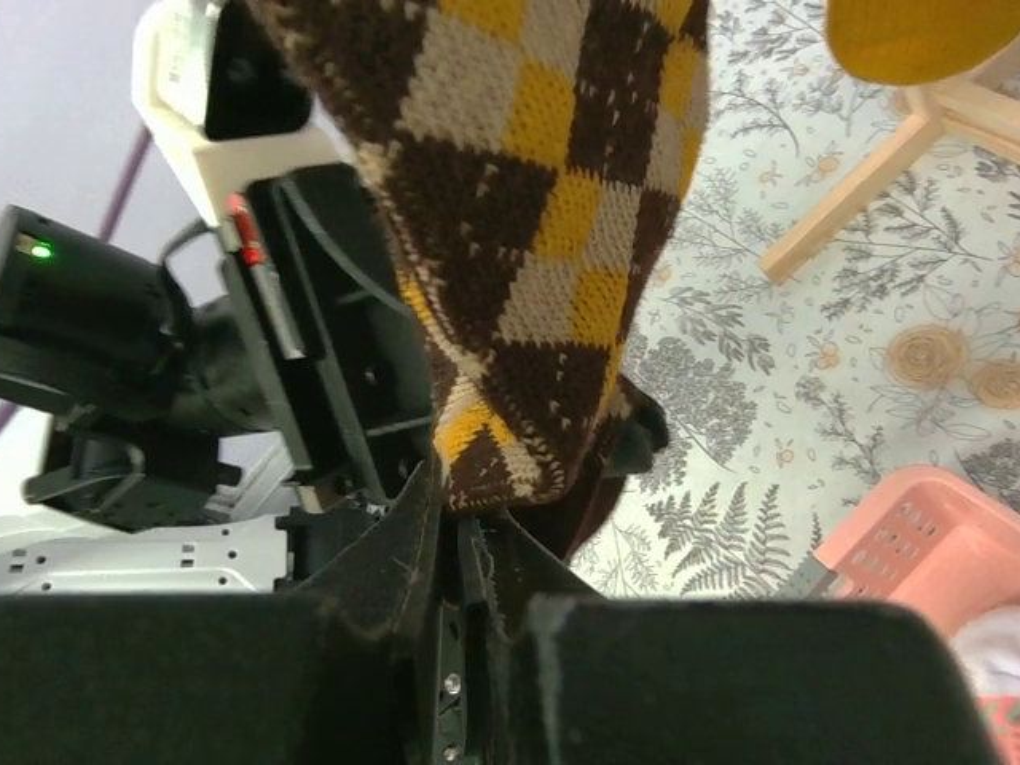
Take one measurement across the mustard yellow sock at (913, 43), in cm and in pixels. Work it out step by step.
Physical size ~ 7.5 cm
Edges: (829, 43), (1009, 43)
Size in pixels = 1009 - 829 = 180 px
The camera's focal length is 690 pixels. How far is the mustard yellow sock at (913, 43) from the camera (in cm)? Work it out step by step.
Distance from the camera = focal length * physical size / size in pixels = 690 * 7.5 / 180 = 28.8 cm
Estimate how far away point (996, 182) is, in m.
0.392
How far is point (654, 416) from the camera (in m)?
0.173
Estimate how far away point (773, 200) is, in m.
0.488
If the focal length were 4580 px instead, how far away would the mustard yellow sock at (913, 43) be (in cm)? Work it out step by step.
Distance from the camera = focal length * physical size / size in pixels = 4580 * 7.5 / 180 = 190.8 cm
